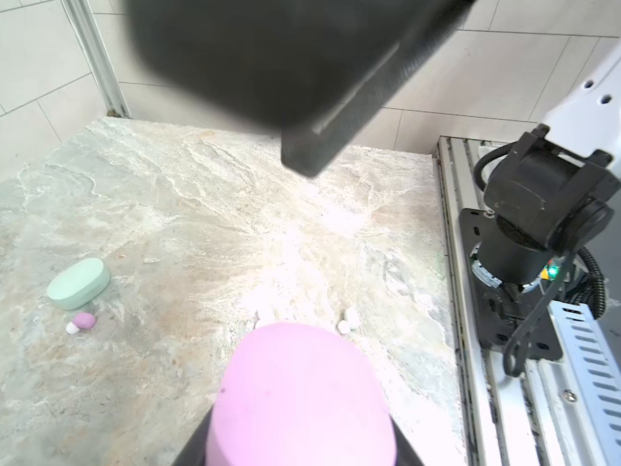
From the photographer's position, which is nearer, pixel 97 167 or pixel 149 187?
pixel 149 187

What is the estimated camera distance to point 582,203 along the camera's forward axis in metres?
0.240

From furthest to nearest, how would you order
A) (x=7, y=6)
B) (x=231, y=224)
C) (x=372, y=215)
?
(x=7, y=6) → (x=372, y=215) → (x=231, y=224)

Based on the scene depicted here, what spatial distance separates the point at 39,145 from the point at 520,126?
0.901 meters

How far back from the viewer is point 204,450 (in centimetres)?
6.5

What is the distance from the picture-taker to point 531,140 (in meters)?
0.267

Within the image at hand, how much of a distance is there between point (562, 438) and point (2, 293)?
22.34 inches

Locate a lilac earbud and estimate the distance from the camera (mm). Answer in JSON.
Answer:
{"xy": [81, 322], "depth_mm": 297}

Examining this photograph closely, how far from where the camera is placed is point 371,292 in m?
0.351

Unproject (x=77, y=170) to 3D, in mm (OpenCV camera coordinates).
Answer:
(-408, -102, 510)

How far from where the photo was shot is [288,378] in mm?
72

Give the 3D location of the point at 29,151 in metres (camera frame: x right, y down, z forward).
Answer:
(-0.529, -0.144, 0.545)

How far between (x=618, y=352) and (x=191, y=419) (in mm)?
400

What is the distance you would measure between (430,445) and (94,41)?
842mm

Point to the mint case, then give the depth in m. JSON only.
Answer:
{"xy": [80, 282], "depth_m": 0.322}

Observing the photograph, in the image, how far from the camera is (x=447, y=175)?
0.506 meters

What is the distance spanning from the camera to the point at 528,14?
0.457 meters

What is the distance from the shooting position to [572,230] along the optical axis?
0.824ft

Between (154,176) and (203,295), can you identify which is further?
(154,176)
